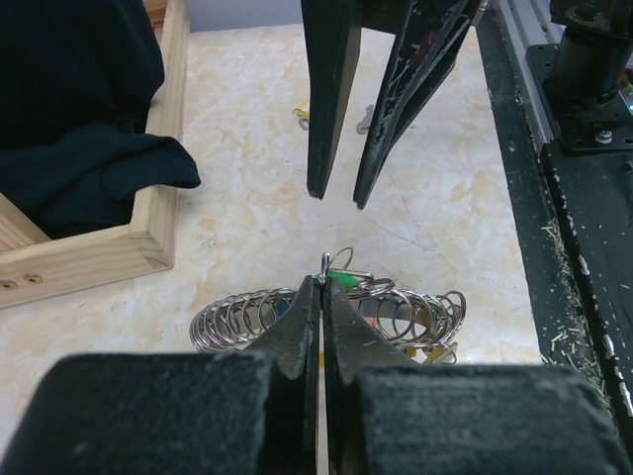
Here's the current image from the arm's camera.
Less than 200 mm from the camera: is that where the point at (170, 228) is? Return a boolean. False
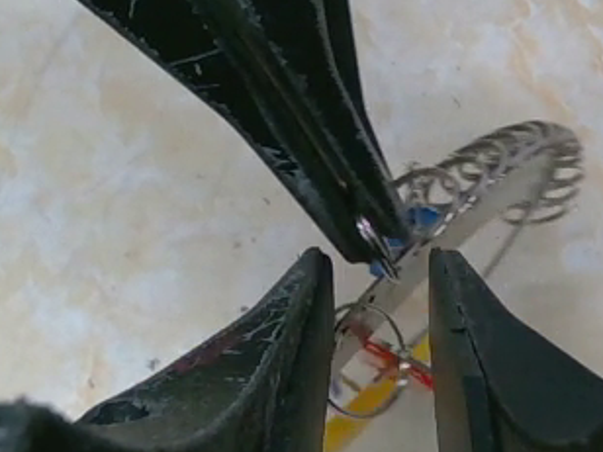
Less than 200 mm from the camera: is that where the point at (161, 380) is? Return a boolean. True
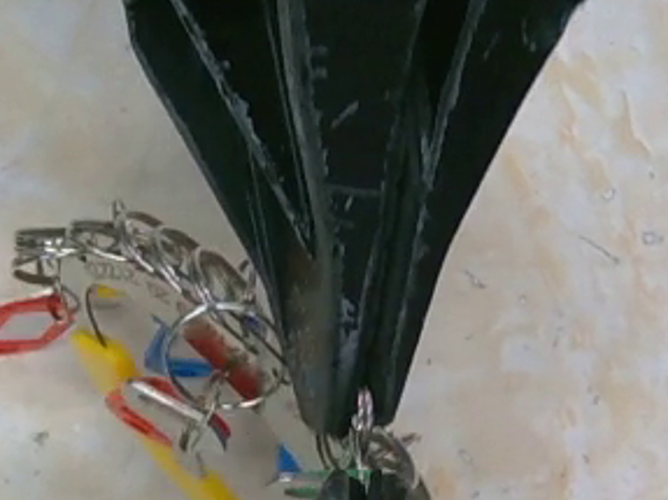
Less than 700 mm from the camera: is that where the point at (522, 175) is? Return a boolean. True
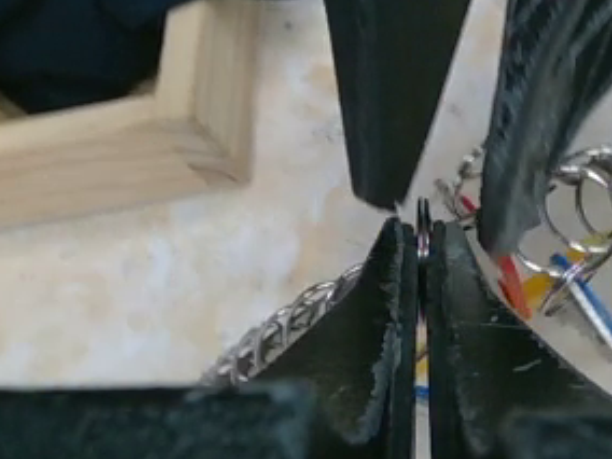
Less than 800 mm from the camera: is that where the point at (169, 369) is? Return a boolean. True
